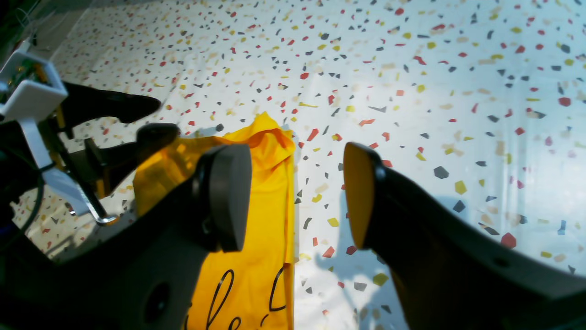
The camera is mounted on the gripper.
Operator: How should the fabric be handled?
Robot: Pinch an edge and lift gently
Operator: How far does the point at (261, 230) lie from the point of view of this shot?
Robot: Approx. 29.2 centimeters
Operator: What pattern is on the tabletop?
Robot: Multicolored terrazzo-like speckles
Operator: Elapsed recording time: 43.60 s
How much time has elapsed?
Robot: 43.60 s
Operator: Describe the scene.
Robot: A rumpled yellow-orange piece of fabric lies on a pale surface covered in colorful flecks. Two dark gripper fingers reach in from the bottom, and another black and white robotic gripper is at the left, close to the fabric.
